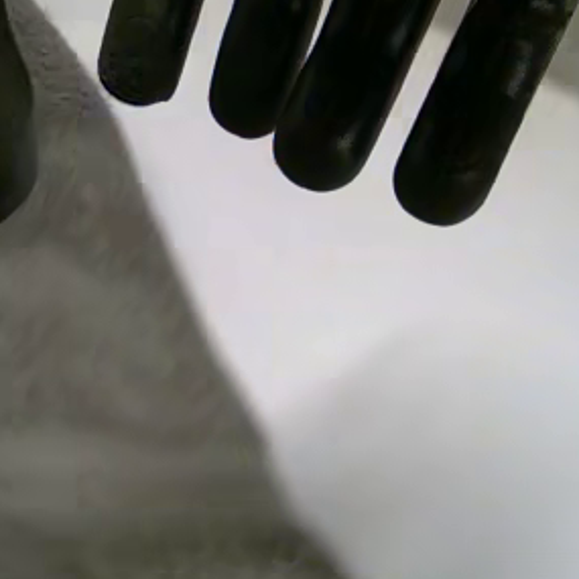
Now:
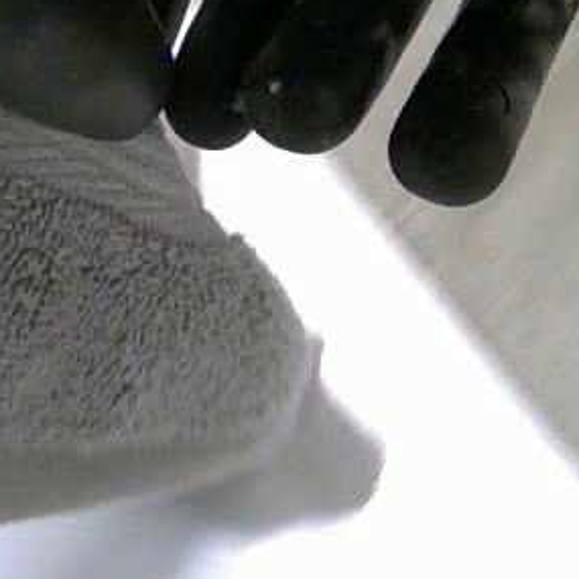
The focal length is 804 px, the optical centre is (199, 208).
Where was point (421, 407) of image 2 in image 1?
out of view
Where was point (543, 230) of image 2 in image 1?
out of view
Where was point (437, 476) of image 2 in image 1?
out of view
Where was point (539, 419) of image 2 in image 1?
out of view
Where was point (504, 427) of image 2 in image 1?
out of view
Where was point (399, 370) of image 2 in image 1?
out of view
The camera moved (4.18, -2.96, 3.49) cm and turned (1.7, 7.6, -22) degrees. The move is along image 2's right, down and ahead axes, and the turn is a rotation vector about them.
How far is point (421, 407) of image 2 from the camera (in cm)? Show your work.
Same point in image 1: out of view, so can't triangulate
Depth ≈ 54.1 cm
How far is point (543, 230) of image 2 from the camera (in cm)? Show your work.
Same point in image 1: out of view, so can't triangulate
Depth ≈ 61.5 cm
